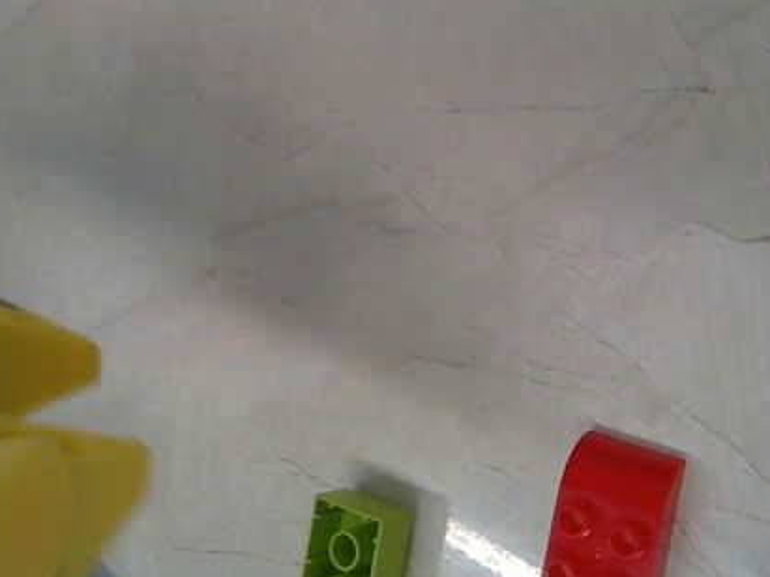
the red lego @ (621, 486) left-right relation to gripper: right
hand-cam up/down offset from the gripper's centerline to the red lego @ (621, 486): down: 10 centimeters
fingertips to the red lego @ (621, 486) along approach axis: 9 centimeters
